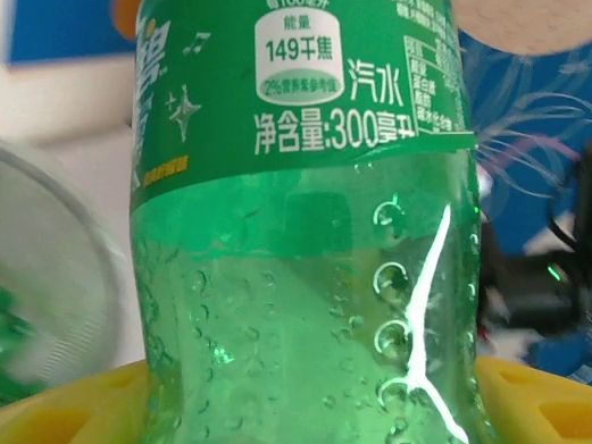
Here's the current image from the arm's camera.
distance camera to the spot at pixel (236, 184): 6.7 centimetres
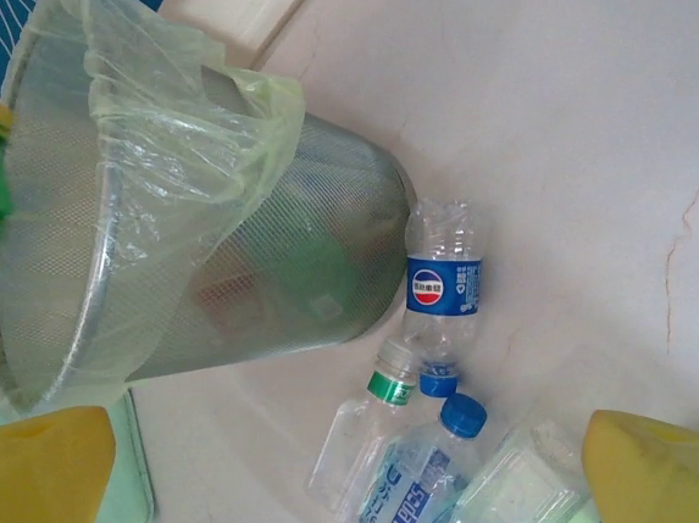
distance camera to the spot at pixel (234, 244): 27.4 centimetres
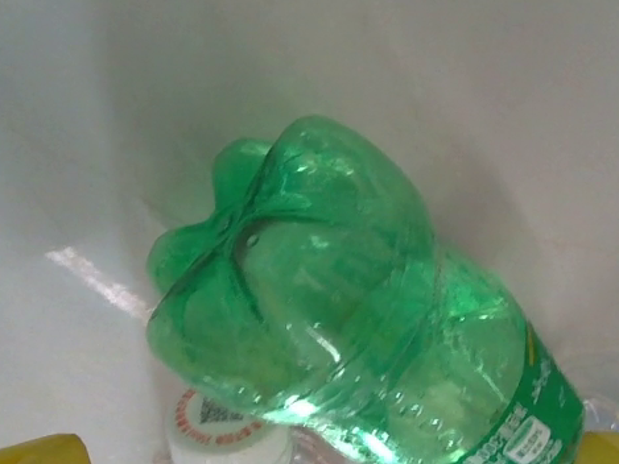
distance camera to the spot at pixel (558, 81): 14.8 centimetres
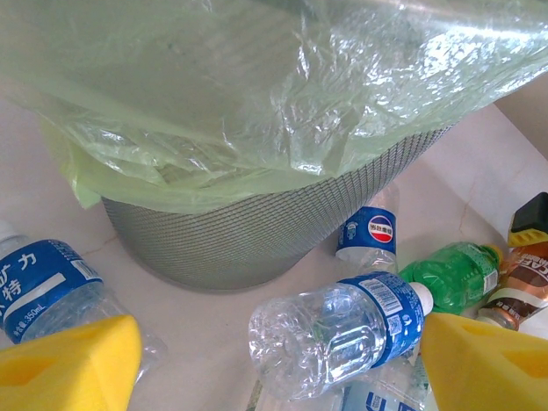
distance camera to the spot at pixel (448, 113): 9.8 centimetres
